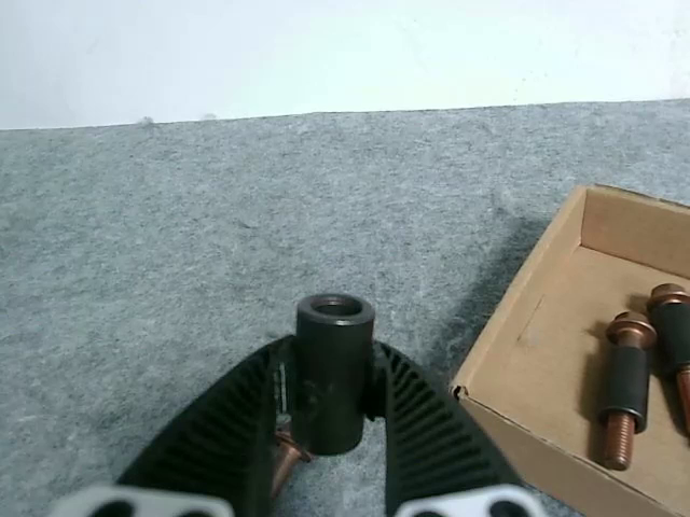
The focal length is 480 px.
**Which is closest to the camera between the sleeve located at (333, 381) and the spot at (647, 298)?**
sleeve located at (333, 381)

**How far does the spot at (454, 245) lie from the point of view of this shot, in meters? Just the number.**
0.296

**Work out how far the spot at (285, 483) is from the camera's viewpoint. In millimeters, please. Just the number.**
198

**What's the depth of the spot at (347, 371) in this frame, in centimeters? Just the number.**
11.6

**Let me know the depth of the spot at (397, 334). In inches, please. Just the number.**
9.8

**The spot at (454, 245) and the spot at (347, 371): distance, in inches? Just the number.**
7.6

